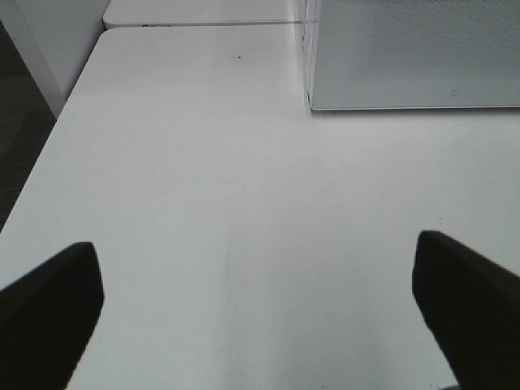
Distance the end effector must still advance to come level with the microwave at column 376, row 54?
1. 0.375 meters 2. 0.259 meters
1

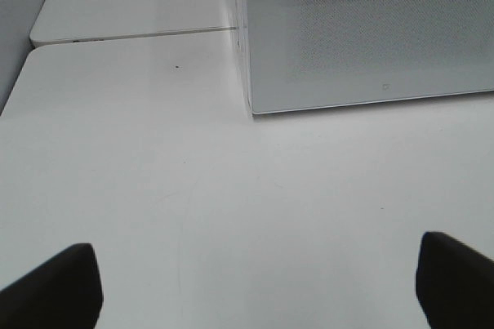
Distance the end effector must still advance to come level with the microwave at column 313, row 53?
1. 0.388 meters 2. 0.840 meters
1

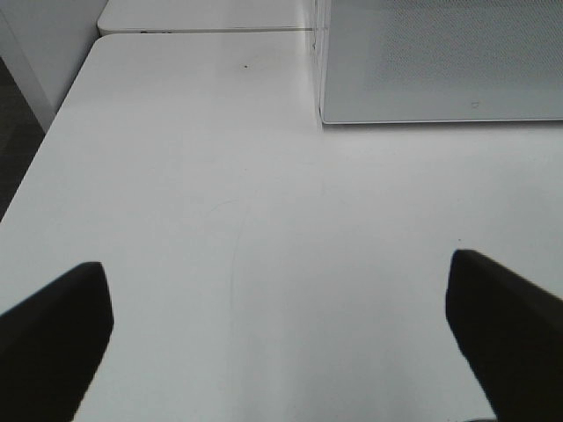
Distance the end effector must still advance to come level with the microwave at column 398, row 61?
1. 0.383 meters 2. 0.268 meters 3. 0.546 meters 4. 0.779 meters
1

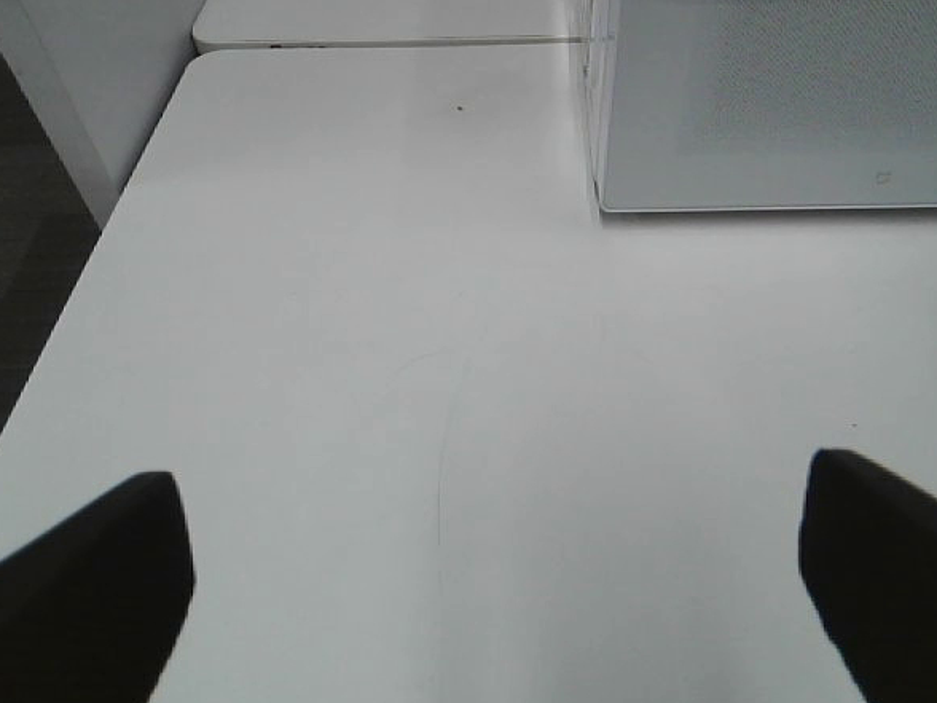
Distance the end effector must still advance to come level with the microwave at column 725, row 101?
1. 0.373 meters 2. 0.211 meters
1

